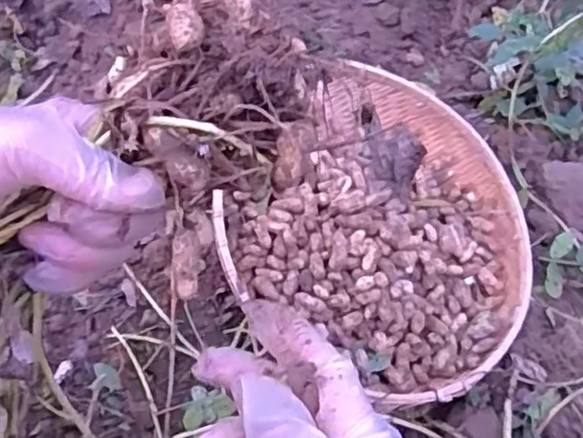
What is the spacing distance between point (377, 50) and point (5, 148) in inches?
31.68

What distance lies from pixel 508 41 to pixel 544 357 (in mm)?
467

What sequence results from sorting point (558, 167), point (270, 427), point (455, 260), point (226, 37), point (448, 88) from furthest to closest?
point (448, 88) → point (558, 167) → point (455, 260) → point (226, 37) → point (270, 427)

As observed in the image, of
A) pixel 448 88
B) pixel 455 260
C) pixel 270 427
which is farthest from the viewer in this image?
pixel 448 88

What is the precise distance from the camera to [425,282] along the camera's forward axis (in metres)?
0.730

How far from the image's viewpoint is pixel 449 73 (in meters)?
1.013

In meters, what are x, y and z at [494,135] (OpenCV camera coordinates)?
(0.284, -0.117, 0.932)

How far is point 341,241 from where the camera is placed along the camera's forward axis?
27.46 inches

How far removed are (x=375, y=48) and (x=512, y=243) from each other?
378 millimetres

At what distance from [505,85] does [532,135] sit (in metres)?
0.082

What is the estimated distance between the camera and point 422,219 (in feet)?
2.512

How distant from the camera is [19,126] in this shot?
27.2 centimetres

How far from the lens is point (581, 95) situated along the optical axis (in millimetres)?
925

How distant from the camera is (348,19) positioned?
102.9cm

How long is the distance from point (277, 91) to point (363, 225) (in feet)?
1.418

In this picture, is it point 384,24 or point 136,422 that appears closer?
point 136,422

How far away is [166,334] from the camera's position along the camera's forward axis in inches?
28.67

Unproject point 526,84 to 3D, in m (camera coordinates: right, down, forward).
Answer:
(0.335, -0.191, 0.950)

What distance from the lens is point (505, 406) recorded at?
2.465ft

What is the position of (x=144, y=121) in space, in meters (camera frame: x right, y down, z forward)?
(-0.060, -0.040, 0.271)

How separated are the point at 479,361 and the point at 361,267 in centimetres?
16.7

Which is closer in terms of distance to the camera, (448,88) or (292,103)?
(292,103)
